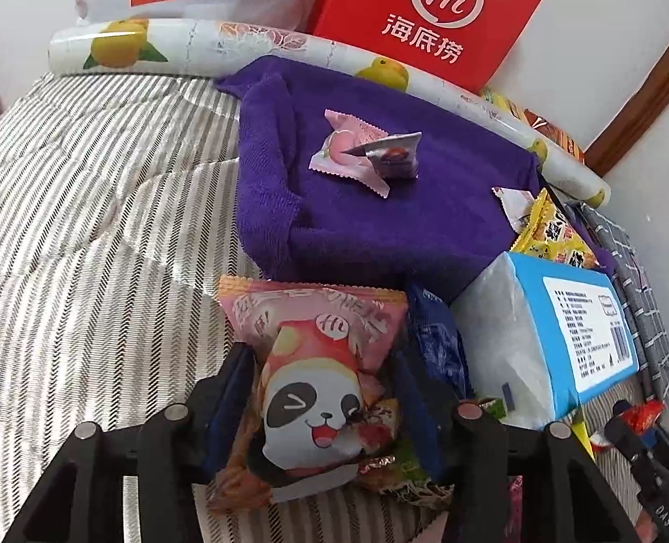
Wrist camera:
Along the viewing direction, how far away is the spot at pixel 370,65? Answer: approximately 9.9 in
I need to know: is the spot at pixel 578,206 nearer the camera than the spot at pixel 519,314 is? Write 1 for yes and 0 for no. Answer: 0
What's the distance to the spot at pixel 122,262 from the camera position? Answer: approximately 5.2 in
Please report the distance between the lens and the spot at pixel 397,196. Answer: approximately 8.8 in
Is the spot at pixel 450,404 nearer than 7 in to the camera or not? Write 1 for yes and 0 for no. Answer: 1
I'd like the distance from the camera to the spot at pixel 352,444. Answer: approximately 3.2 in
